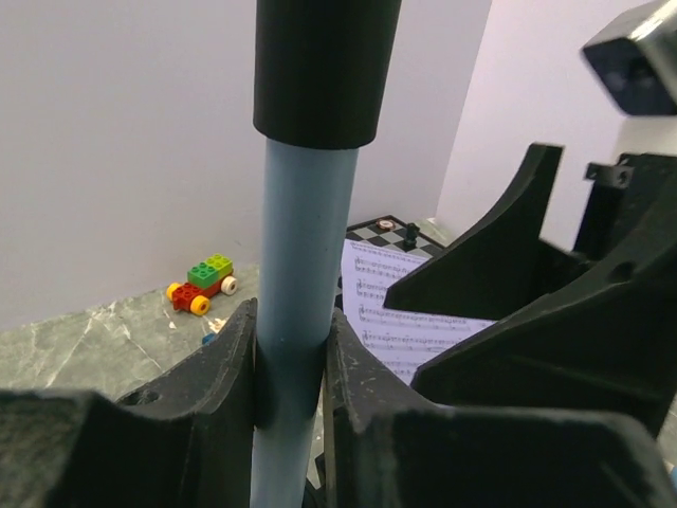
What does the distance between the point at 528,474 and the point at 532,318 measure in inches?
5.44

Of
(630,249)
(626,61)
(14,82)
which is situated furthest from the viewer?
(14,82)

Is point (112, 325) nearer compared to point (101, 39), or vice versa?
point (101, 39)

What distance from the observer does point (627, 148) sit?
211mm

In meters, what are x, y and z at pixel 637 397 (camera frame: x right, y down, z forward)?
(0.100, 0.048, 0.156)

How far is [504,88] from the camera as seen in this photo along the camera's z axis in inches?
33.07

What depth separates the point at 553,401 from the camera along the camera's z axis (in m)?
0.163

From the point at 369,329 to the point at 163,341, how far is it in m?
0.275

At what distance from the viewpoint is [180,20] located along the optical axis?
0.528m

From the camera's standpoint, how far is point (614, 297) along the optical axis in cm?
15.1

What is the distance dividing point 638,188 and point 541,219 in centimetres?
6.2

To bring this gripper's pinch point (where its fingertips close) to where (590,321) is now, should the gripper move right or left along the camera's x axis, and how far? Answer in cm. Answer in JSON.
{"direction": "right", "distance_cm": 9.7}

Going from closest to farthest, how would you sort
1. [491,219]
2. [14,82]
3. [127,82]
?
[491,219], [14,82], [127,82]

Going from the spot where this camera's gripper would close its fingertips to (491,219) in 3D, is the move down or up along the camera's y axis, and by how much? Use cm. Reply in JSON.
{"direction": "up", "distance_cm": 3.7}

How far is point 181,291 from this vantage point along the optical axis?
0.644 meters

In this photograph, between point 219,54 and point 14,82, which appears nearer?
point 14,82

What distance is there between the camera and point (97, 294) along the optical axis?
63.3cm

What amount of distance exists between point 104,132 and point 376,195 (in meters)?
0.509

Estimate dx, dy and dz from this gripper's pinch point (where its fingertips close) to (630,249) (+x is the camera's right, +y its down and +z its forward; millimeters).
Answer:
(109, -20, 5)

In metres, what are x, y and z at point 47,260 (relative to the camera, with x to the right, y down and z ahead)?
(-0.379, 0.009, 0.572)

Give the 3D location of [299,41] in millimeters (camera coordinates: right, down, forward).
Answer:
(-6, -35, 74)

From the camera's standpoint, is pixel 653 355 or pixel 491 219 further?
pixel 491 219

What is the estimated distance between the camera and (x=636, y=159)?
7.82 inches

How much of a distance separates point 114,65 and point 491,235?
475mm

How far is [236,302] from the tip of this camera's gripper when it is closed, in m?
0.557

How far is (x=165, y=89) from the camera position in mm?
557

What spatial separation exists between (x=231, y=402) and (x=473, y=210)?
937 millimetres
